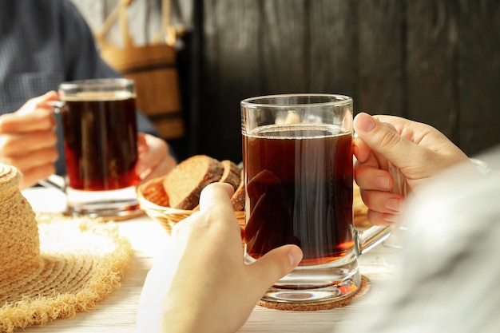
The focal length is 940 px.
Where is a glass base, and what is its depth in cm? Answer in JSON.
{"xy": [316, 282], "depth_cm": 80.2}
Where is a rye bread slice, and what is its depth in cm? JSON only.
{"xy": [191, 180], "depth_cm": 98.4}
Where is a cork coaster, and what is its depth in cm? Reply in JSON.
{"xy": [323, 303], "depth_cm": 80.5}
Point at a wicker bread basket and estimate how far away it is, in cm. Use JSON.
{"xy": [161, 208], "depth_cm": 92.6}
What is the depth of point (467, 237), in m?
0.55
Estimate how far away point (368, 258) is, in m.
0.94
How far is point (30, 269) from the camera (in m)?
0.87
